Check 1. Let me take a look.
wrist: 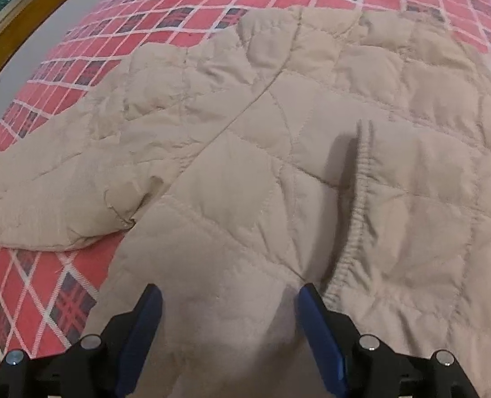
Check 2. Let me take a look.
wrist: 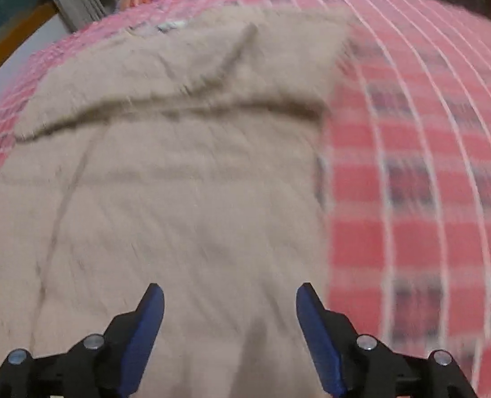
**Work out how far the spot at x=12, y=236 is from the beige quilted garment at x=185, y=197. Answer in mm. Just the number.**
222

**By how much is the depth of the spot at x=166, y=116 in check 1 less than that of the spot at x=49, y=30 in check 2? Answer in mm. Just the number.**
1078

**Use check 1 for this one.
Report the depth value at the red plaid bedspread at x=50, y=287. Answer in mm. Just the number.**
178

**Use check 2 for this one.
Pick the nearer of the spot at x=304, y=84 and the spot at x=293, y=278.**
spot at x=293, y=278

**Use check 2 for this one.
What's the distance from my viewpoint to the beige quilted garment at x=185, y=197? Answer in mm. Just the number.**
201

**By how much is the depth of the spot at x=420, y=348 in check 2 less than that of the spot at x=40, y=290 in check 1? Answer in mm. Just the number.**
45

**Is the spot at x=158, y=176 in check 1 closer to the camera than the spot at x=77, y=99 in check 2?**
yep

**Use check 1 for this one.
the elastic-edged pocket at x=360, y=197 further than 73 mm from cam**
yep

